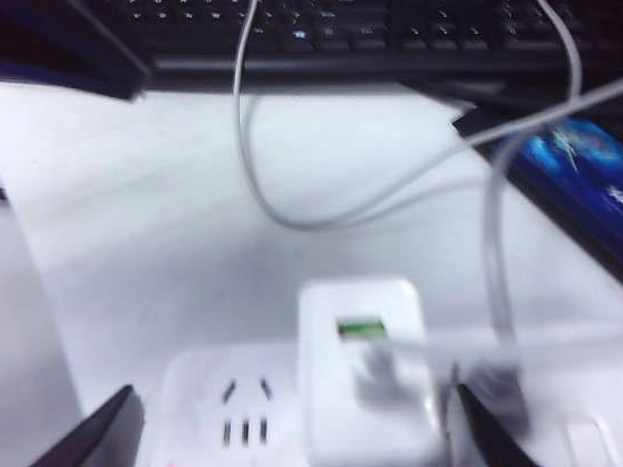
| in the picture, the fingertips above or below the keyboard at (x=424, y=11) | Below. |
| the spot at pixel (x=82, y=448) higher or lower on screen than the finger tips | Lower. |
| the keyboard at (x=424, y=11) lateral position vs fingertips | Right: 0.06 meters. |
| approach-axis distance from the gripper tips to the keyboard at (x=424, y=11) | 0.29 meters. |
